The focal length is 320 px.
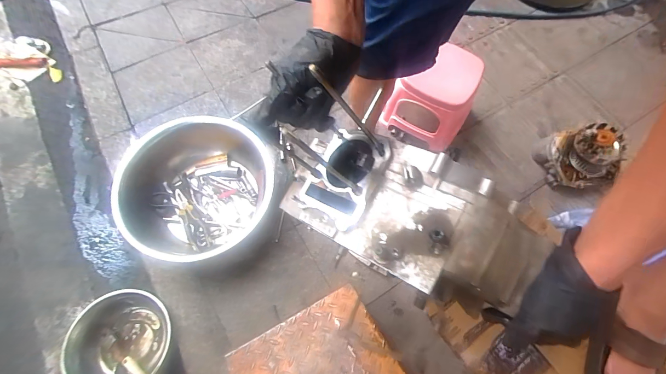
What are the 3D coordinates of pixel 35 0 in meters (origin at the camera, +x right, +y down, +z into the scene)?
(-1.244, -0.782, 1.348)

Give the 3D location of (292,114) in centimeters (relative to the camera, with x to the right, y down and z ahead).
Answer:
(-4.5, -8.1, 35.6)

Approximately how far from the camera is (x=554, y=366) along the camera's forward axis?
20.64 inches

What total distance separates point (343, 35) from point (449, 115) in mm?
711

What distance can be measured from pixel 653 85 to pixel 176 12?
6.135ft

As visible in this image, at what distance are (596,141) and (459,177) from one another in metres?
0.846

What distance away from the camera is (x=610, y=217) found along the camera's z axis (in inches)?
11.22

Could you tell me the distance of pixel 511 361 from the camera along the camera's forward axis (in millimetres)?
530

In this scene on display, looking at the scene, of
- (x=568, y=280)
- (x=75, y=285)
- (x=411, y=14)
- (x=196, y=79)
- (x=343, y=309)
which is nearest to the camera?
(x=568, y=280)

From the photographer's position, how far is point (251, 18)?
1.313 m

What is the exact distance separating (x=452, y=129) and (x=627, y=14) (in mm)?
1023

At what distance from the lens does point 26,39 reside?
1.233 metres

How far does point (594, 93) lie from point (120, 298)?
1692mm

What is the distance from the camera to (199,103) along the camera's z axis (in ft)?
3.667

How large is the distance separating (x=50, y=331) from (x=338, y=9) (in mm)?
1079

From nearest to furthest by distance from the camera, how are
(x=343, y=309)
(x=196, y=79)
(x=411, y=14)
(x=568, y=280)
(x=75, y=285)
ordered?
(x=568, y=280)
(x=411, y=14)
(x=343, y=309)
(x=75, y=285)
(x=196, y=79)

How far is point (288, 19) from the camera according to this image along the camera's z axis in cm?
127.7

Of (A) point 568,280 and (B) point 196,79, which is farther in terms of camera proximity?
(B) point 196,79

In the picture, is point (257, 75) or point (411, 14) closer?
point (411, 14)

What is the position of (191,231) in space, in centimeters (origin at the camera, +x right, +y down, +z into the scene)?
(-39.5, 12.3, 90.3)

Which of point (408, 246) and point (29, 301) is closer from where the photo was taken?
point (408, 246)

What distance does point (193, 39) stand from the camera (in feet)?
4.112

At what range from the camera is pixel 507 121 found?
3.627 feet
